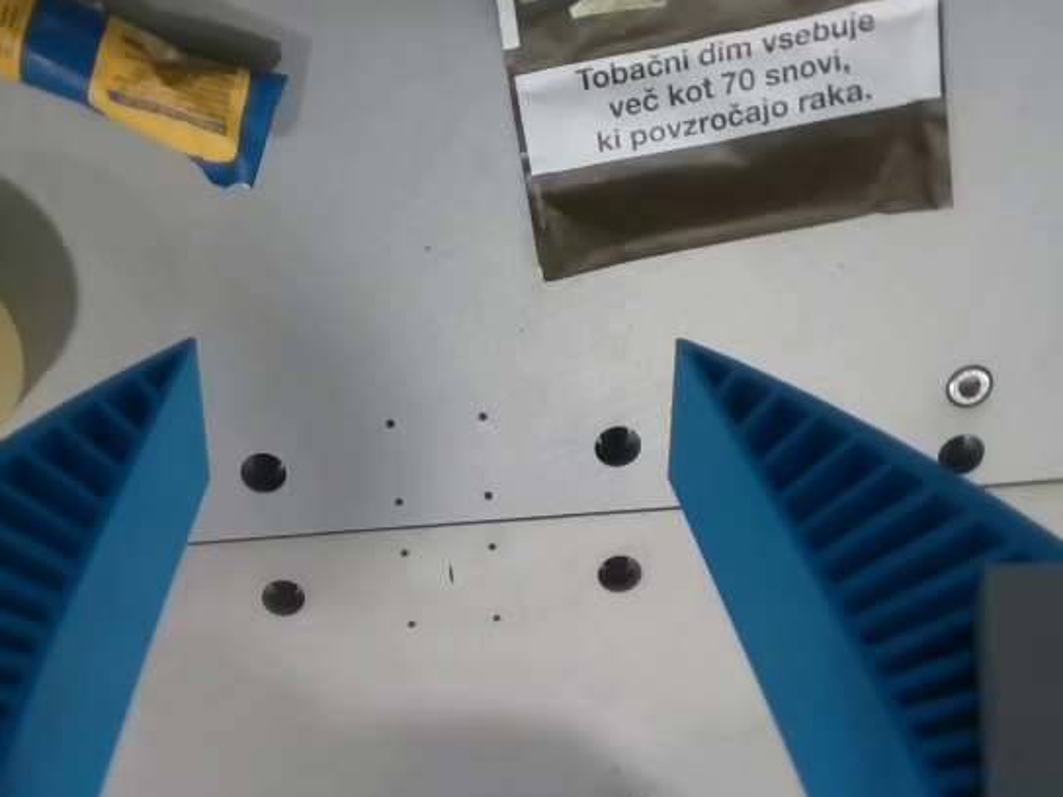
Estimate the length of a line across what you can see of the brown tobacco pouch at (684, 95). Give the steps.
Physical span ≈ 14.3 cm
Endpoints: (518, 127), (941, 48)
Apparent span = √((941 − 518)² + (127 − 48)²) = 430 px
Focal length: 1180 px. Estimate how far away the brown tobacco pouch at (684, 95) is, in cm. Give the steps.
Distance = focal length × physical span / apparent span = 1180 × 14.3 / 430 = 39.2 cm
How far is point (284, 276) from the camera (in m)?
0.434
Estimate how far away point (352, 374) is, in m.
0.452
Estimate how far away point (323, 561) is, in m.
0.488
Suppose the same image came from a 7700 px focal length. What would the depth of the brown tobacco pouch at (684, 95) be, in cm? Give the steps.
Distance = focal length × physical span / apparent span = 7700 × 14.3 / 430 = 256.1 cm
